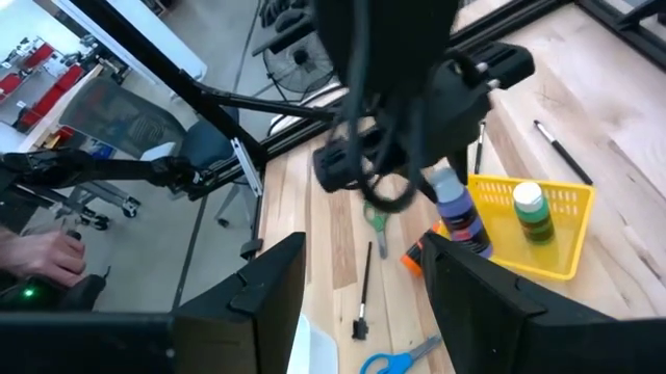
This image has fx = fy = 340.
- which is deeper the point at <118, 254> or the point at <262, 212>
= point at <118, 254>
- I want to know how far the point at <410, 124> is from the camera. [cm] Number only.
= 20.1
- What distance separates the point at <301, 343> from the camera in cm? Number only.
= 44.5
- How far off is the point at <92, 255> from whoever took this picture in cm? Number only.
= 330.2
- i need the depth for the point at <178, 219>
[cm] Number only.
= 275.3
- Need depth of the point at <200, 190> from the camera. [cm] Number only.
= 96.1
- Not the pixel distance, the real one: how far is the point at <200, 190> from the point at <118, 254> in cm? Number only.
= 264.8
